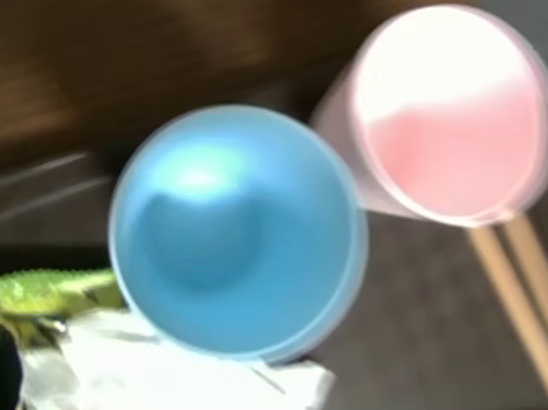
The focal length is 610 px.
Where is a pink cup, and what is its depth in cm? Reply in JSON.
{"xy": [437, 112], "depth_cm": 25.5}
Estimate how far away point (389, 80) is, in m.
0.252
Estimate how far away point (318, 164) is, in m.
0.192
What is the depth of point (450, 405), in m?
0.277
